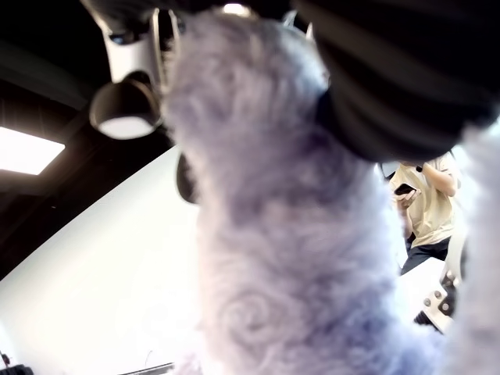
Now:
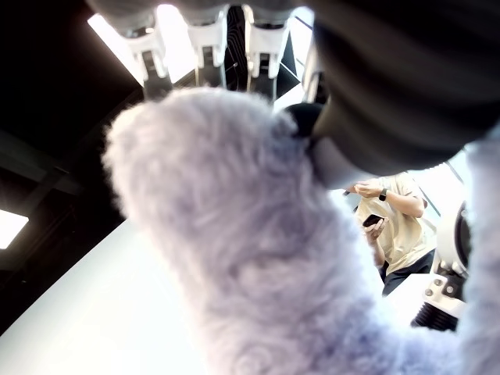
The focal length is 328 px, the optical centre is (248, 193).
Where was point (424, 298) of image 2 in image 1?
[423, 306]
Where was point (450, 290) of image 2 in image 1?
[445, 307]
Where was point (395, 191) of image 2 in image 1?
[433, 164]
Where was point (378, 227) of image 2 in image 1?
[409, 198]
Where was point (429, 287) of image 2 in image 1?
[429, 296]
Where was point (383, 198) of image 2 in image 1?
[420, 169]
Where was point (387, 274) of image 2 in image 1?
[412, 247]
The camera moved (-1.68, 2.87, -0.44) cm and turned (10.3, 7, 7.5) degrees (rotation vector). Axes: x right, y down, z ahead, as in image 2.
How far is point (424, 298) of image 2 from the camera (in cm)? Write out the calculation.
In image 1: (423, 306)
Lens distortion: too large to triangulate
Depth ~ 23.0 cm
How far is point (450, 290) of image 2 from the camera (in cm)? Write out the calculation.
In image 1: (445, 307)
Lens distortion: too large to triangulate
Depth ~ 20.5 cm
